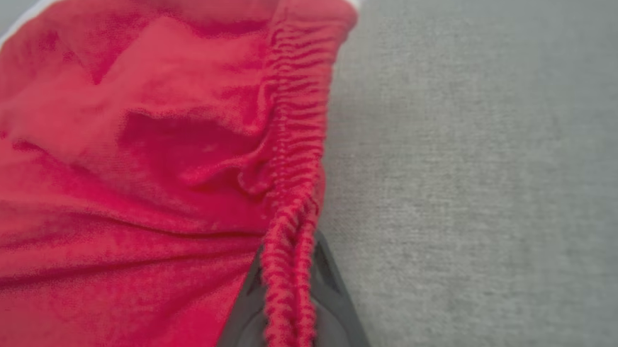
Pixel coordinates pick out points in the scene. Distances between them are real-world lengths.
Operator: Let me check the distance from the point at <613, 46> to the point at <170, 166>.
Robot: Roughly 6 in in a straight line.
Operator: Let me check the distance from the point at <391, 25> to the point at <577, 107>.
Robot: Roughly 3 in in a straight line.
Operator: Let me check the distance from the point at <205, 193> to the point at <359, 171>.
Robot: Roughly 2 in in a straight line.
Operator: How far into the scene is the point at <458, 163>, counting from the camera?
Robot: It's about 4 in away.
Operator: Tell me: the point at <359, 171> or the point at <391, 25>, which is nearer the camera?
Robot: The point at <359, 171> is closest.
